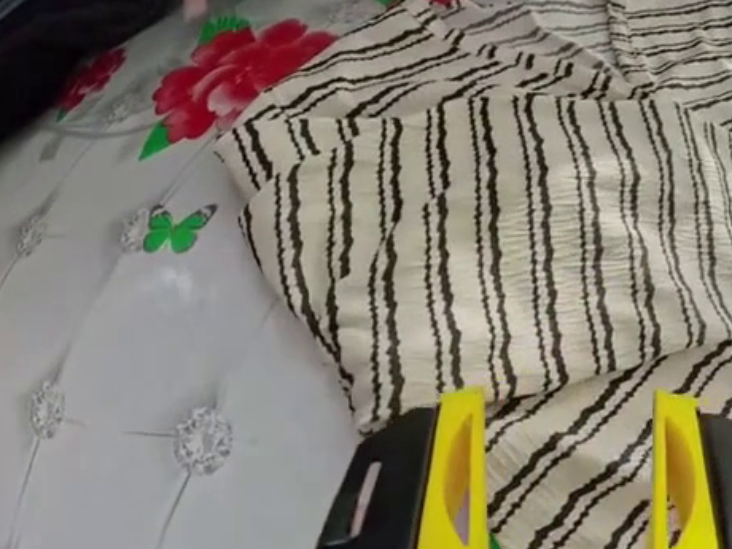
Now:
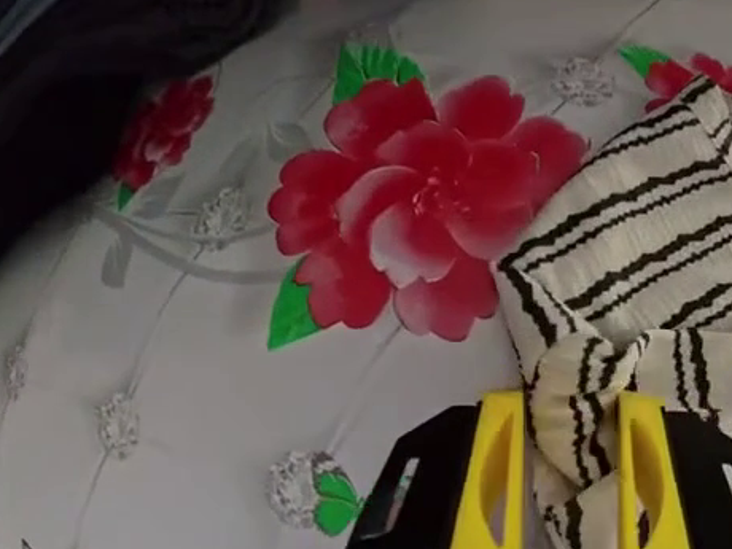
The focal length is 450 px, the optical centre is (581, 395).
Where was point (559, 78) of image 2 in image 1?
[331, 13]
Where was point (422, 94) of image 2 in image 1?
[249, 33]
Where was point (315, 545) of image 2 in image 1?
[137, 262]
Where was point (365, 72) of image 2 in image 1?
[218, 28]
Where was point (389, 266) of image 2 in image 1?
[216, 108]
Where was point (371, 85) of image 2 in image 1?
[221, 33]
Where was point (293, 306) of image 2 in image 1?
[157, 137]
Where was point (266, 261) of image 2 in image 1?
[146, 121]
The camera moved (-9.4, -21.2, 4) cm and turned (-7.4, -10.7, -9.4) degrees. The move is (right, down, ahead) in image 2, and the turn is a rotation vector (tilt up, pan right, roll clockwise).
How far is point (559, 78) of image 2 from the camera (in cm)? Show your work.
Match in image 1: (331, 13)
Lens distortion: too large to triangulate
Depth by eye ≈ 20.6 cm
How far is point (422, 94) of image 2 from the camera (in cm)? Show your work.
Match in image 1: (249, 33)
Lens distortion: too large to triangulate
Depth by eye ≈ 19.4 cm
